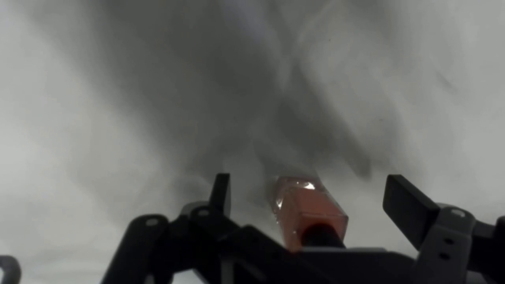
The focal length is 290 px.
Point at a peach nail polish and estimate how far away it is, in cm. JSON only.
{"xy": [309, 213], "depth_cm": 14.2}
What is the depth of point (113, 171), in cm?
16.6
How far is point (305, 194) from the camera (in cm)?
16.1
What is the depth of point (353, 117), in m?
0.170
